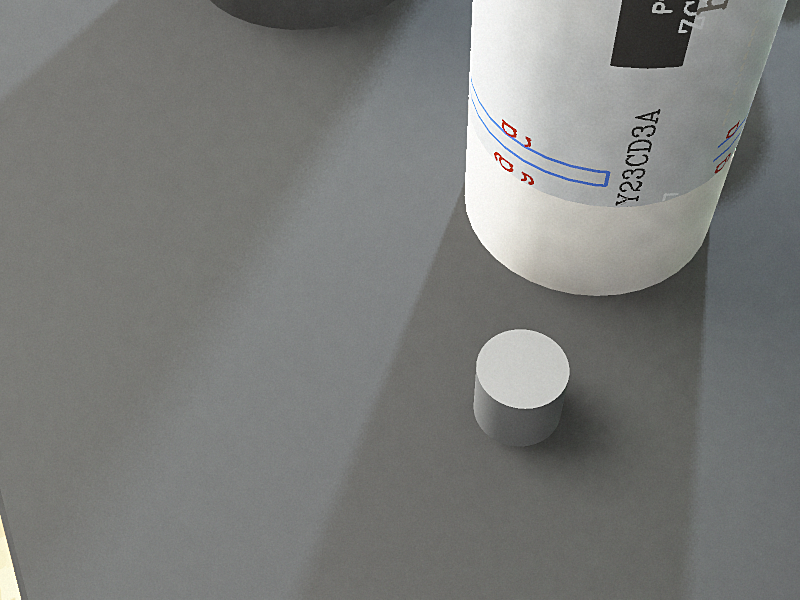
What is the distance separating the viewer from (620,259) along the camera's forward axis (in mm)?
294

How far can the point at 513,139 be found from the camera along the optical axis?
10.73 inches

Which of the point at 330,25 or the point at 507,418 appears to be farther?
the point at 330,25

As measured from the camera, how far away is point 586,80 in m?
0.243

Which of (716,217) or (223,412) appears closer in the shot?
(223,412)

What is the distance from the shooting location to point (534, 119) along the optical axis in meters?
0.261

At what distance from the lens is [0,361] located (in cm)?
30.0

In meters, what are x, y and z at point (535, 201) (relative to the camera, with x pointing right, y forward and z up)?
(0.036, 0.284, 0.026)

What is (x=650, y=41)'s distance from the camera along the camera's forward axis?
230 mm

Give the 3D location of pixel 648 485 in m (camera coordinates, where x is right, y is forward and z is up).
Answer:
(0.064, 0.274, -0.048)

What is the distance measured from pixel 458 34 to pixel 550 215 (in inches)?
4.58

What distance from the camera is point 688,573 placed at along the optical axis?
26.0 cm

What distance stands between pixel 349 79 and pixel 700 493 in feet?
0.595

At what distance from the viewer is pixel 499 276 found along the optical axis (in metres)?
0.313

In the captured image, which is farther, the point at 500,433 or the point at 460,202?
the point at 460,202

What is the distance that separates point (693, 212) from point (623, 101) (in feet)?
0.186

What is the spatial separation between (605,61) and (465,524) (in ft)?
0.389
